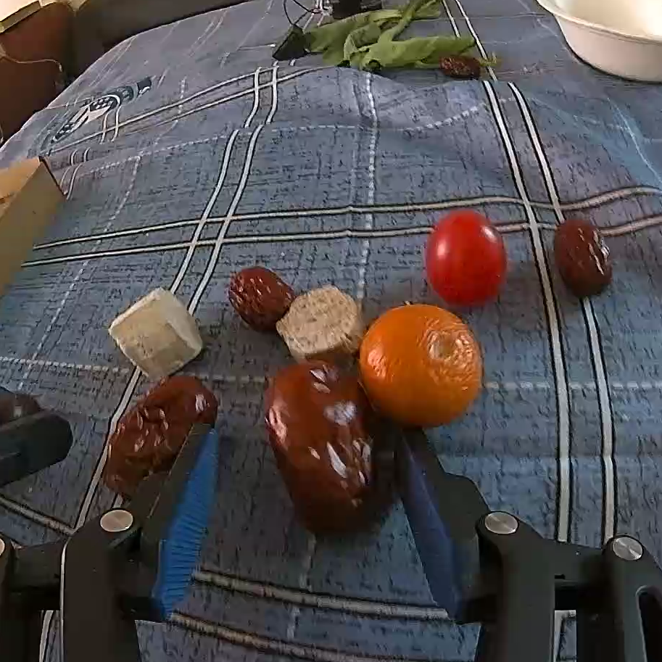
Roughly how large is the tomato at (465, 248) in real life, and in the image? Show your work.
True size: about 3.2 cm
Endpoints: (465, 209), (465, 307)
Size in the image = 307 - 209 = 98 px
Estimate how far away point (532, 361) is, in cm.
13.0
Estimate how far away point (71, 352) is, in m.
0.186
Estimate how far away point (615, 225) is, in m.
0.149
